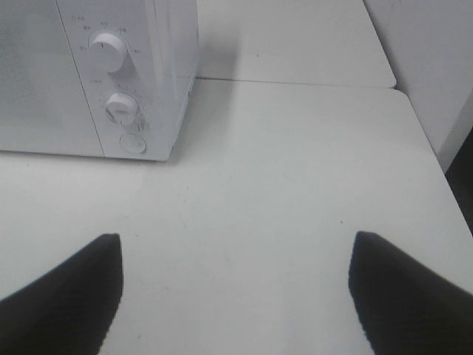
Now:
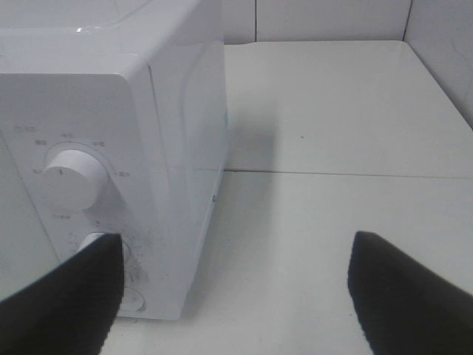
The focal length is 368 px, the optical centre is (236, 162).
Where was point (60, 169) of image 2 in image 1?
[101, 44]
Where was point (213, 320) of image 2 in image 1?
[190, 164]
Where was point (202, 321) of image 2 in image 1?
[183, 164]
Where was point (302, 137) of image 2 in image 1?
[258, 55]
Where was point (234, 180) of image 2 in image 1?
[204, 85]
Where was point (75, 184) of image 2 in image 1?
[109, 54]
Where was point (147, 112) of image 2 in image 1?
[151, 12]
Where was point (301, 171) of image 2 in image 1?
[255, 79]
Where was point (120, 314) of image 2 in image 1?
[129, 156]
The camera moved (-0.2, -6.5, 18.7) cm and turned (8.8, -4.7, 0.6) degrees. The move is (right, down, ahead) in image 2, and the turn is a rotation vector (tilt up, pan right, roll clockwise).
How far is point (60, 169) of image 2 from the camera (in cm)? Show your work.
Match in image 1: (101, 44)
Lens distortion: small
With the camera's turn undone = (101, 44) rotated by (-8.8, 4.7, -0.6) degrees = (138, 107)
Parallax in x = 138 - 60 = 78 px
Pixels from centre = 138 - 236 = -98 px
Depth = (focal length · move right - pixels from centre · move ahead) / parallax = (368 · (-0.2) - (-98) · 18.7) / 78 = (-73.6 - (-1832.6)) / 78 = 1759 / 78 = 22.6 cm
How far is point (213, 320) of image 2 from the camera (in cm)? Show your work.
Match in image 1: (190, 164)
Lens distortion: small
With the camera's turn undone = (190, 164) rotated by (-8.8, 4.7, -0.6) degrees = (220, 221)
Parallax in y = 221 - 320 = -99 px
Pixels from centre = 221 - 162 = 59 px
Depth = (focal length · move down - pixels from centre · move ahead) / parallax = (368 · (-6.5) - 59 · 18.7) / (-99) = (-2392 - 1103.3) / (-99) = -3495.3 / (-99) = 35.3 cm
